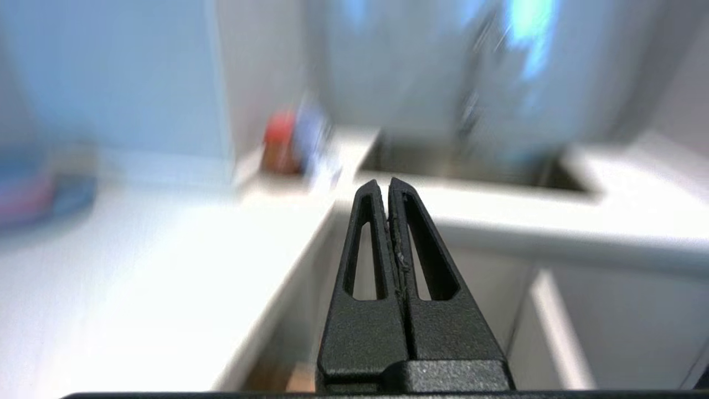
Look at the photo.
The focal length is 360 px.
range to the surface at (471, 277) - 64.6 cm.
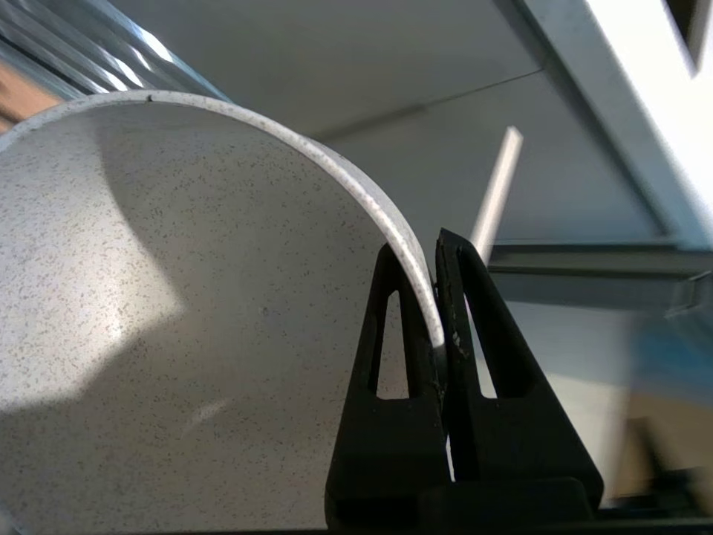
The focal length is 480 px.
range to the off-white speckled bowl near (140, 313) - 17.7 cm.
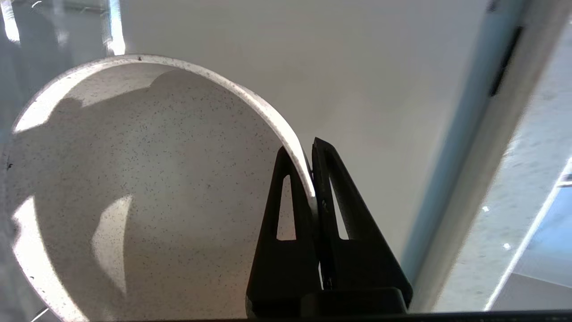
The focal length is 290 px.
range to the surface at (200, 233) - 17.4 cm.
